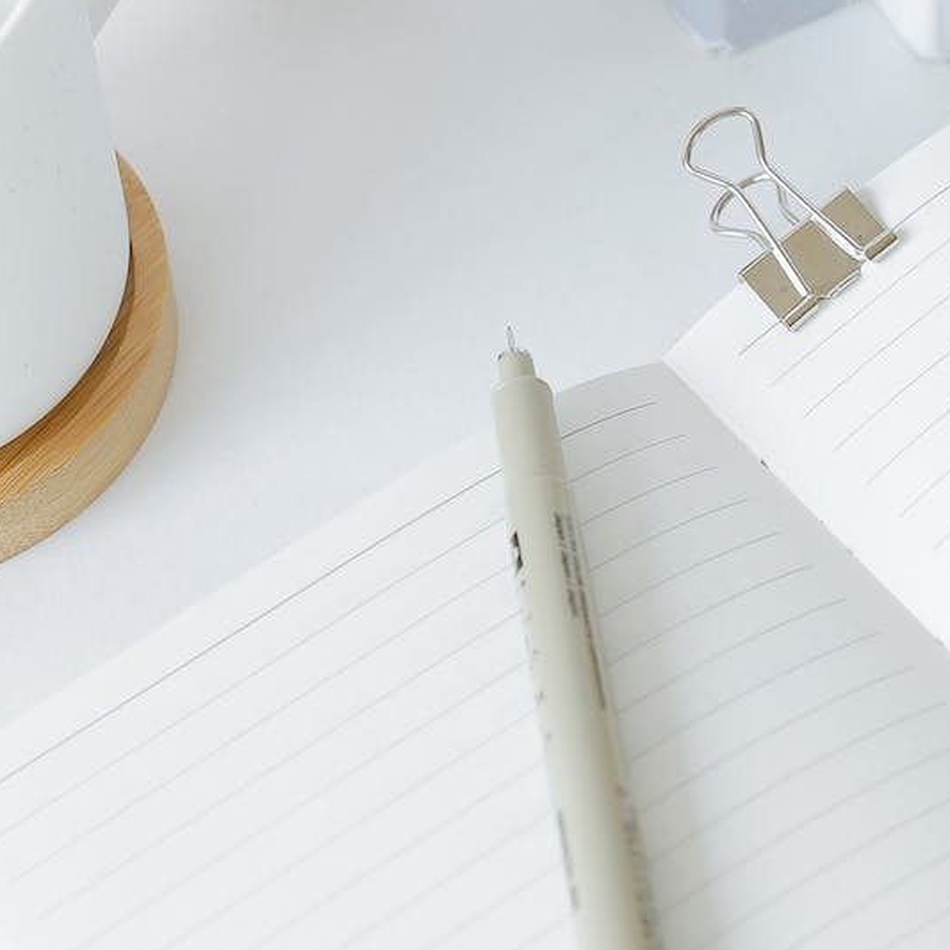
Find the depth of the silver binder clip at (801,241).
Answer: 641 mm
Find the depth of the spot at (728,556).
Answer: 618 mm
Find the depth of the fineliner pen.
Answer: 591 mm
Find the depth of the spot at (733,508).
Answer: 624 mm
Find the depth of the spot at (528,300).
Answer: 686 mm
Find the depth of the spot at (783,758).
Answer: 598 mm
